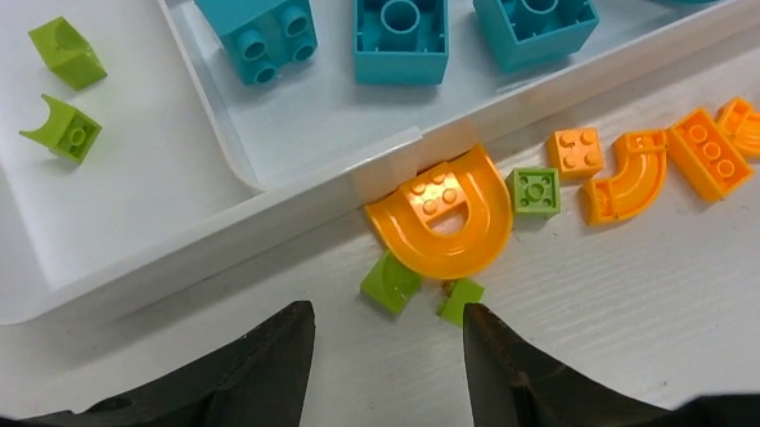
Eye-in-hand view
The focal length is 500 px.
If I slice the image with a vertical cut through the gripper, which piece, right or left, would contain the small green brick at (533, 187)?
Right.
If a left-to-right scan line sweeps across the photo, does it pass the gripper before or after the small green brick at (533, 187)?
Before.
In top-left-origin pixel coordinates, would checking whether the y of the small green brick at (533, 187) is below the y of the teal-blue plastic brick at (533, 4) numerically return true?
No.
Reading the photo row by row from the top, which of the small green brick at (533, 187) or the teal-blue plastic brick at (533, 4) would you reach first?
The teal-blue plastic brick.
